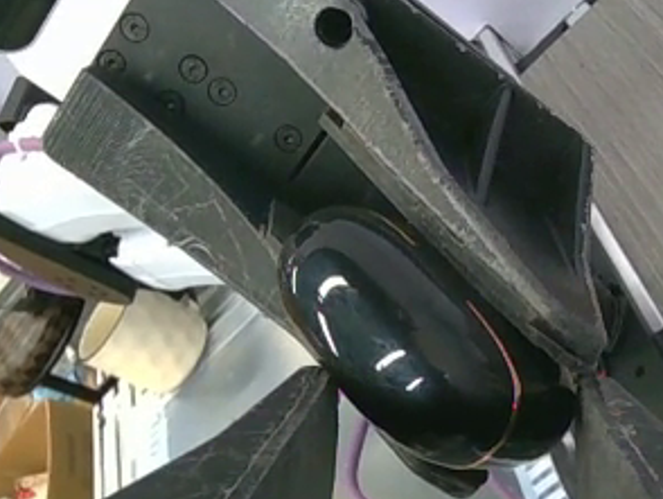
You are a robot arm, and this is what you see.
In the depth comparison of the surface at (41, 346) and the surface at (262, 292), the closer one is the surface at (262, 292).
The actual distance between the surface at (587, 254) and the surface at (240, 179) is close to 3.0 in.
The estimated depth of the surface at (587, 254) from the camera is 6.9 in.
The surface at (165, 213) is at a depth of 7.7 in.
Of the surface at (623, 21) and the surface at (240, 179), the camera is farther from the surface at (623, 21).
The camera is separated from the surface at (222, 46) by 8.0 in.
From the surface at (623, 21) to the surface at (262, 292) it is 20.0 in.
